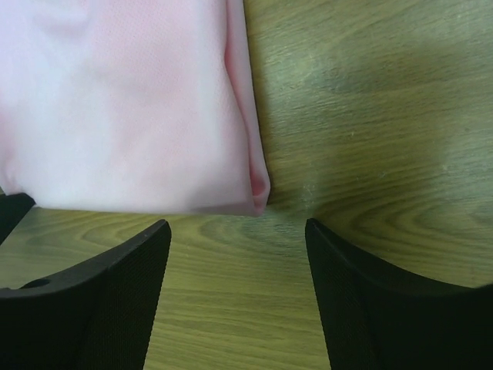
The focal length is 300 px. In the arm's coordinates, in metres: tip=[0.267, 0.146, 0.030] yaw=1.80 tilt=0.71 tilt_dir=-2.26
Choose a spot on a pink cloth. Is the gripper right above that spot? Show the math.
Pink cloth: pixel (129, 116)
Where the gripper would land: (246, 218)
Gap right in the picture ≈ -0.072 m
Gap up in the picture ≈ 0.050 m
Picture right, in the arm's axes = (cos(yaw), sin(yaw)) = (cos(1.80), sin(1.80)) = (-0.227, 0.974)
Picture up, in the arm's axes = (-sin(yaw), cos(yaw)) = (-0.974, -0.227)
Move = gap right × picture right + gap up × picture up = -0.072 × (-0.227, 0.974) + 0.050 × (-0.974, -0.227) = (-0.032, -0.081) m
Goal = tip + move = (0.267, 0.146) + (-0.032, -0.081) = (0.235, 0.065) m
Distance to move = √((-0.032)² + (-0.081)²) = 0.087 m
Lined up (within 0.02 m)? 0.087 ≥ 0.02, so no
